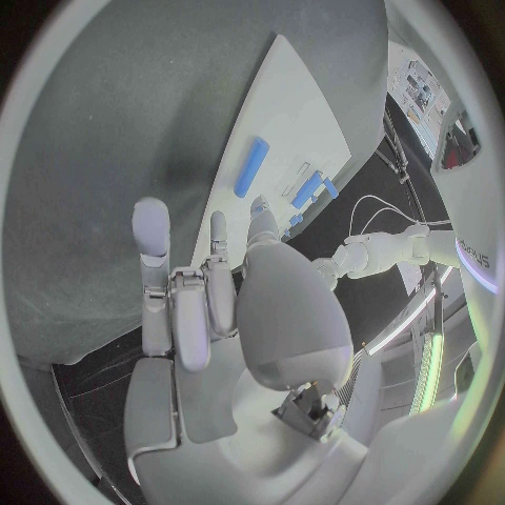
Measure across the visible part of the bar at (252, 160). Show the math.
Real size ≈ 4.9 cm
Edges: (235, 195), (263, 140)
Size in pixels = √((263 − 235)² + (195 − 140)²) = 62 px
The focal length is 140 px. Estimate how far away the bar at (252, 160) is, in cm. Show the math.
Depth = focal length × real size ÷ size in pixels = 140 × 4.9 ÷ 62 = 11.1 cm
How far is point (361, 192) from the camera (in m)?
0.610
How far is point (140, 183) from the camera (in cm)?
7.7
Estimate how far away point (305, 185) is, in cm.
20.3
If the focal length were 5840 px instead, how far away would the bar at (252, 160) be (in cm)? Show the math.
Depth = focal length × real size ÷ size in pixels = 5840 × 4.9 ÷ 62 = 461.5 cm
